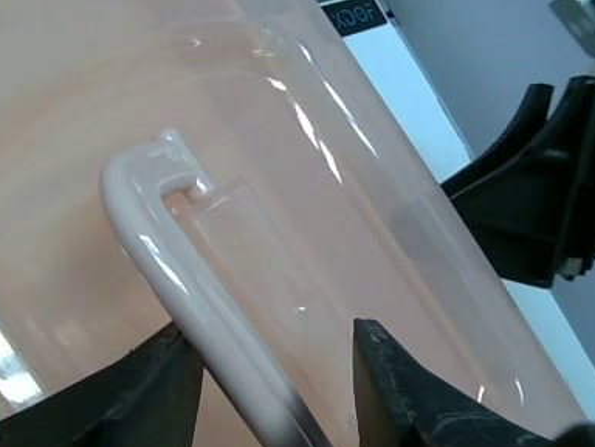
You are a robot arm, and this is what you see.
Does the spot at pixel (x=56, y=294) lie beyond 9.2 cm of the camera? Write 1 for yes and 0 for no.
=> 1
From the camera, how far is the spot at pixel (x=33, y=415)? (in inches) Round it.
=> It's about 3 in away.
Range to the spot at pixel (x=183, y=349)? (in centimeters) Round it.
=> Approximately 13 cm.
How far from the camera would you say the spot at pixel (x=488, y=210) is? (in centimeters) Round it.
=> Depth: 30 cm.
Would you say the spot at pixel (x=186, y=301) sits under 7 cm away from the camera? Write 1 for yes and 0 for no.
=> 0
